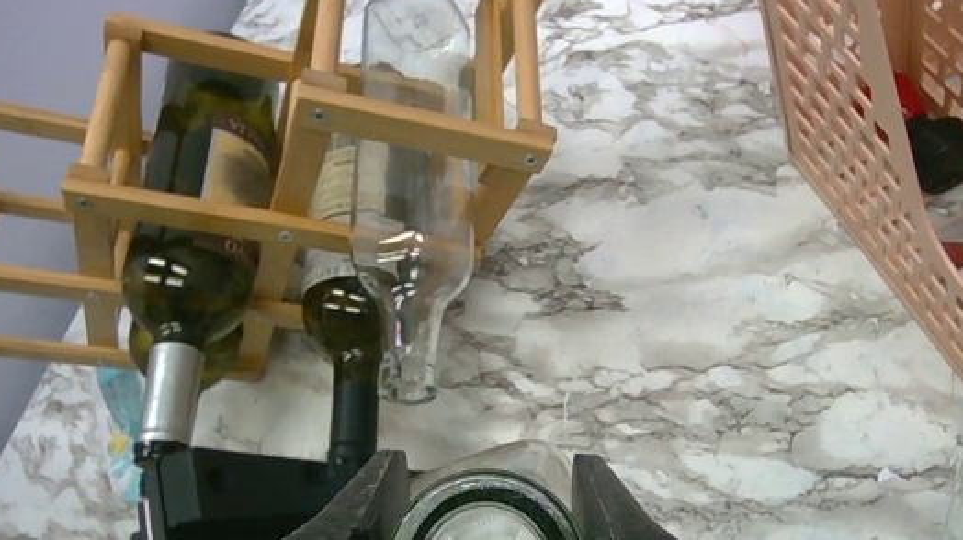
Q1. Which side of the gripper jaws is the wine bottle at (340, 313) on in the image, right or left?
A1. Left

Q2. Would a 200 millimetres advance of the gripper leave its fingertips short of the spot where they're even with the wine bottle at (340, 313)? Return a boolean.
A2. True

